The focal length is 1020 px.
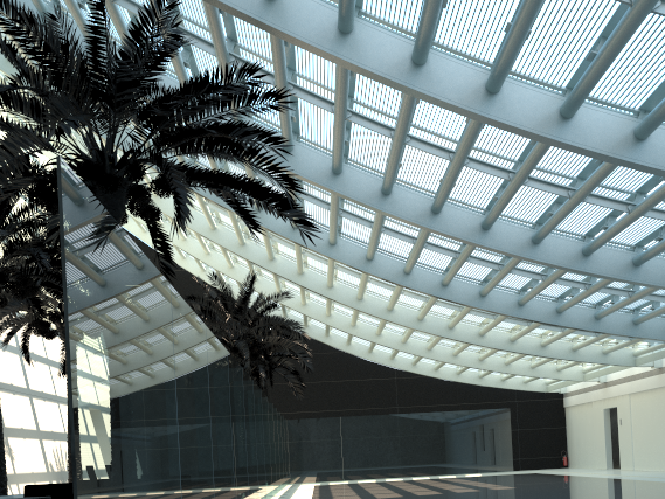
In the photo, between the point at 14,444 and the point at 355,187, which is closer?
the point at 355,187

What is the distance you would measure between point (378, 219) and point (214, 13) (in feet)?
23.4

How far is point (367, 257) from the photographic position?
80.8 feet

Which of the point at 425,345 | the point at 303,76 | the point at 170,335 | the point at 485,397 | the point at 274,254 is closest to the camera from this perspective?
the point at 170,335

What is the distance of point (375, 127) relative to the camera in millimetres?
16042

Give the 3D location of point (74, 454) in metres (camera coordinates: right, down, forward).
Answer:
(-1.35, 1.06, 5.30)

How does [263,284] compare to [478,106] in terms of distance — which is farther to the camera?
[263,284]

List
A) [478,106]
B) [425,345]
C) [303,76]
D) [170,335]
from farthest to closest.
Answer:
[425,345], [303,76], [478,106], [170,335]

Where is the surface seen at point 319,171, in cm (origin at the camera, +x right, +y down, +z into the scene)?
(-22, -136, 1892)

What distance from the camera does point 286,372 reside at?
3946cm

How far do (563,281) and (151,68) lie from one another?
38.7ft

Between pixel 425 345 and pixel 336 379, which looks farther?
pixel 336 379

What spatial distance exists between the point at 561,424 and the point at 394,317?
15311 millimetres

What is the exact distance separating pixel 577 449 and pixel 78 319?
37.7 metres

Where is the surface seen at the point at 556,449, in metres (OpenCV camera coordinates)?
(9.58, 8.42, 42.41)

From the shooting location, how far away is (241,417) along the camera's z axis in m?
16.8

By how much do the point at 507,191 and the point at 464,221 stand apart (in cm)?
256

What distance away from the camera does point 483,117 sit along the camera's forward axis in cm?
1283

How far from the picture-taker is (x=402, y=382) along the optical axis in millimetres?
42913

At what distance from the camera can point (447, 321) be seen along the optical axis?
30655 millimetres

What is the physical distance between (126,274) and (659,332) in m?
19.8

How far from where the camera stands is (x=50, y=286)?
1933 cm

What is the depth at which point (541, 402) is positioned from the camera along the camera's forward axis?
42.8 m
